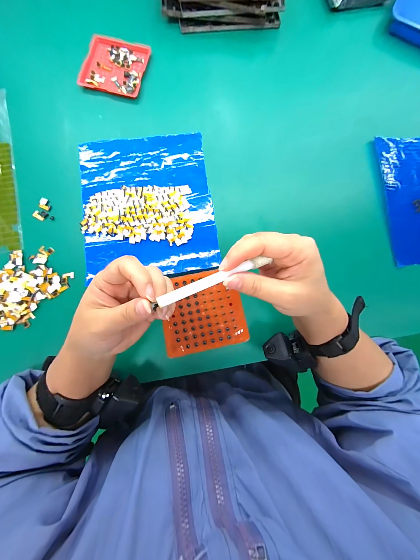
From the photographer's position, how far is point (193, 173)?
32.8cm

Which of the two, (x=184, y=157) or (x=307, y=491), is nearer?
(x=307, y=491)

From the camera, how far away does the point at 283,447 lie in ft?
0.664

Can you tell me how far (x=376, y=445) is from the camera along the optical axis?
19.6 cm

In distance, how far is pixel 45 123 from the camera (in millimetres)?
337

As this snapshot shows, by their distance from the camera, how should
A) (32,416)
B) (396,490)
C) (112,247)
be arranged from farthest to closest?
(112,247), (32,416), (396,490)

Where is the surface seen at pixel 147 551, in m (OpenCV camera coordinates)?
(-0.044, 0.190, 0.144)

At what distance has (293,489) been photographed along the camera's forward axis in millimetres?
178

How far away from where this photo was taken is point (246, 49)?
14.69 inches

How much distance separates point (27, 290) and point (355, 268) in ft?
1.672

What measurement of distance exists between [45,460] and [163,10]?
26.15 inches

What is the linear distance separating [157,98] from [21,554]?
0.531m

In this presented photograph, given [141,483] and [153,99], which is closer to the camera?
[141,483]

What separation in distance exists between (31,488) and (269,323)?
0.303 metres

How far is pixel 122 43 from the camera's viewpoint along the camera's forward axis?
13.84 inches

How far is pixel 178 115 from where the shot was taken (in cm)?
34.7

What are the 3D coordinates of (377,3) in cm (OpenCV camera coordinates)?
(31.4, -51.8, 38.6)

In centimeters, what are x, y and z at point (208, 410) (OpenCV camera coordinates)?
(-0.2, 15.2, 24.0)

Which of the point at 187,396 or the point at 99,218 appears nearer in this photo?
the point at 187,396

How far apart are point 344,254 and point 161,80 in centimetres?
43.5

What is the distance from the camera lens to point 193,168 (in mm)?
330

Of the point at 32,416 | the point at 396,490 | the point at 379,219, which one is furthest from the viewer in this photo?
the point at 379,219

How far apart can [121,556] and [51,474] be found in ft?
0.422
